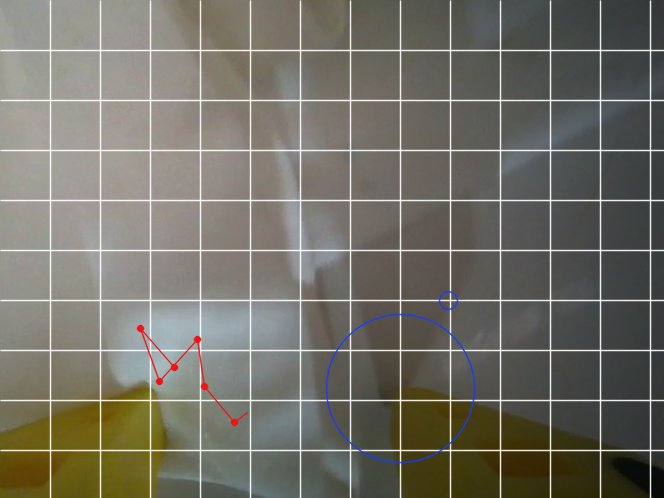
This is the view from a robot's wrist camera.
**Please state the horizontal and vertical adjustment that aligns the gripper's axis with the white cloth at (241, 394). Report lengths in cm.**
left 0.6 / up 0.8

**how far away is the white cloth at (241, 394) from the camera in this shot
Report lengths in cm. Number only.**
8.8

